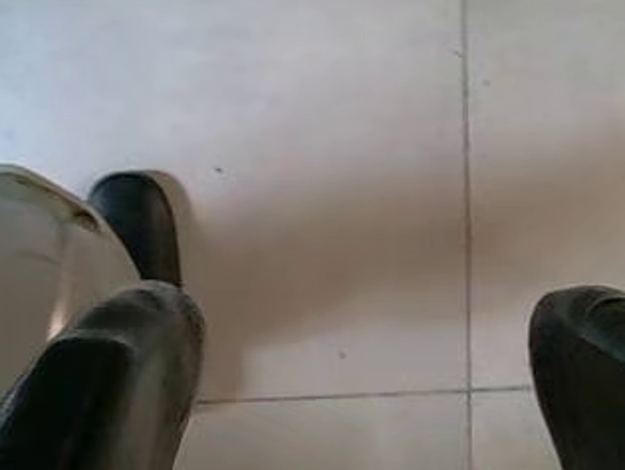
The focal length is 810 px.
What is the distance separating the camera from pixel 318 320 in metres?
0.639

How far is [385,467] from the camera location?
2.163ft

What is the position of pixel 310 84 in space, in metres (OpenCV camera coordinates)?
(-0.002, -0.116, 0.609)

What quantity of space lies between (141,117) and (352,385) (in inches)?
10.74

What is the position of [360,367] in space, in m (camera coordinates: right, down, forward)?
(0.038, 0.109, 0.646)

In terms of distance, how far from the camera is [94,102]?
608mm

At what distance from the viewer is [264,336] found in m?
0.640

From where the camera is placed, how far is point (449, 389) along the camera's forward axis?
650mm

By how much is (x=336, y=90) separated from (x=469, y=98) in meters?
0.103

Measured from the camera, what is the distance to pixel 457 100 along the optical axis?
61.3 cm

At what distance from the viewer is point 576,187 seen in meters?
0.625

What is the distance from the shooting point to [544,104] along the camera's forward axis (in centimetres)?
61.5

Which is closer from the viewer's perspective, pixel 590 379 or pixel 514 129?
pixel 590 379

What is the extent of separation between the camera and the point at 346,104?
24.10 inches

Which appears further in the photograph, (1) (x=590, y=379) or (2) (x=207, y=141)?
(2) (x=207, y=141)

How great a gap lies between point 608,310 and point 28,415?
0.202 ft

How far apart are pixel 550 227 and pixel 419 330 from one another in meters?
0.132

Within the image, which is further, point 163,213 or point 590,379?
point 163,213

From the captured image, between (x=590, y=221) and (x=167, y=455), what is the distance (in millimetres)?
593

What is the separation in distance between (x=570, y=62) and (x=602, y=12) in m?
0.044

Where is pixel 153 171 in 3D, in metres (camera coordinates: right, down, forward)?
(-0.125, -0.049, 0.616)
